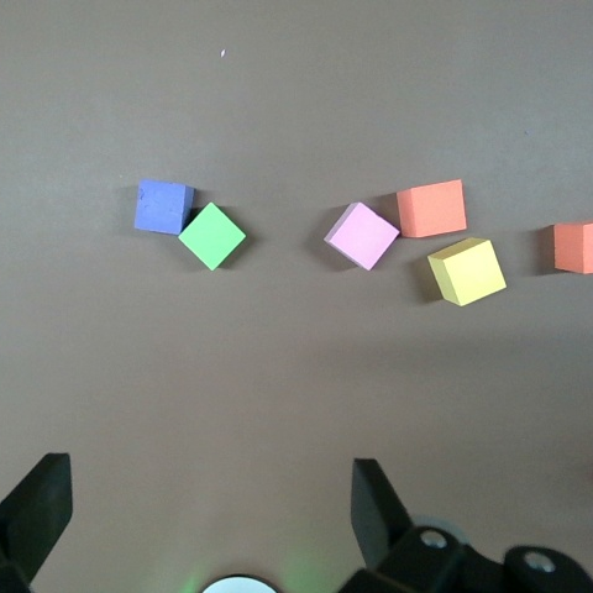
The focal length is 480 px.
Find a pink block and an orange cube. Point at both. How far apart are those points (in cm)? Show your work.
Pink block: at (360, 235), depth ~ 58.3 cm
Orange cube: at (431, 209), depth ~ 57.2 cm
Gap in the image plane ~ 8.9 cm
Depth gap = 58.3 - 57.2 = 1.1 cm
Distance = sqrt(gap in the image plane**2 + depth gap**2) = sqrt(8.9**2 + 1.1**2) = 9.0 cm
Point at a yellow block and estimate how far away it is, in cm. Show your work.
Position in the image: (467, 272)
Edges: (456, 243), (479, 298)
Size in the image = sqrt((479 - 456)**2 + (298 - 243)**2) = 60 px
Real size ~ 7.6 cm
Distance from the camera = focal length * real size / size in the image = 480 * 7.6 / 60 = 60.8 cm
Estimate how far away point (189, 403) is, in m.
0.692
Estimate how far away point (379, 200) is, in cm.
63.4
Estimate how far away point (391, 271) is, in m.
0.647
